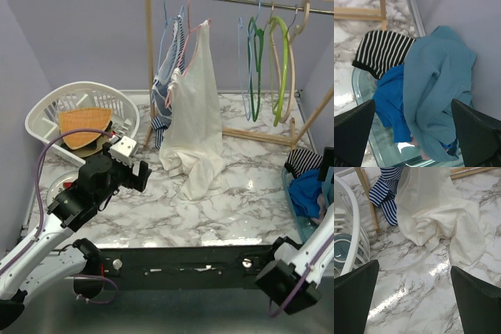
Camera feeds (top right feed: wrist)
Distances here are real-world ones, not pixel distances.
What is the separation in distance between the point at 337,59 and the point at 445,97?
31.3 cm

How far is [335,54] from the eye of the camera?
0.372m

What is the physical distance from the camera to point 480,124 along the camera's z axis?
80mm

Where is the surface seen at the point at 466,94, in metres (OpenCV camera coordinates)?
(0.100, 0.022, 0.275)

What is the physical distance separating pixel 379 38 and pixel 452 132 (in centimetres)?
24.3

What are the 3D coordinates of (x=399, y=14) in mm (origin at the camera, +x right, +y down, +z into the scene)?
(-54, -212, 419)

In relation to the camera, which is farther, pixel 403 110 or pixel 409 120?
pixel 403 110

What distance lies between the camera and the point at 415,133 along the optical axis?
0.821ft

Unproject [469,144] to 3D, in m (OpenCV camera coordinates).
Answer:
(0.038, 0.044, 0.097)

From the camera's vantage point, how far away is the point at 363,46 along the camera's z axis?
0.952ft

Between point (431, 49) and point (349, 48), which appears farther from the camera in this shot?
point (349, 48)

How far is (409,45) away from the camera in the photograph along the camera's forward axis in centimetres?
29.2

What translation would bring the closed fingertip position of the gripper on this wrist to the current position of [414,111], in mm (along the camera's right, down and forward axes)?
(0, 28, 84)

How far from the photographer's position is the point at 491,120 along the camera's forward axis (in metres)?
0.086

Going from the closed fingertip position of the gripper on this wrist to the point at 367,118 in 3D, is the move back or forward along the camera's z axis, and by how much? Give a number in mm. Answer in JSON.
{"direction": "back", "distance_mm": 24}

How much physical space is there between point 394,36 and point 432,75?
131 mm

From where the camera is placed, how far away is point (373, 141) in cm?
35.8

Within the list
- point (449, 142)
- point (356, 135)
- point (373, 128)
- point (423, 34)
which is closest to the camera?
point (356, 135)

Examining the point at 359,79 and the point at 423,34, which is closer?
the point at 359,79

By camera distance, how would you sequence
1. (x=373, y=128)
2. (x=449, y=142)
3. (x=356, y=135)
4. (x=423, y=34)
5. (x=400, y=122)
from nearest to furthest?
(x=356, y=135) → (x=449, y=142) → (x=400, y=122) → (x=373, y=128) → (x=423, y=34)

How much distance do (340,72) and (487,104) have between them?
14.70 inches

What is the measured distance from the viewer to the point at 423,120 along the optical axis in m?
0.239

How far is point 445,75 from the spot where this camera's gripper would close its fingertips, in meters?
0.109

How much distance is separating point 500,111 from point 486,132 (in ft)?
0.726

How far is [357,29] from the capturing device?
1.285 feet

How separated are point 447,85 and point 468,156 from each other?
0.149 metres

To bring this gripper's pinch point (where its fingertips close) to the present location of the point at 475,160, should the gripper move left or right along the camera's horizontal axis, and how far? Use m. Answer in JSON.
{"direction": "right", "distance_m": 0.043}
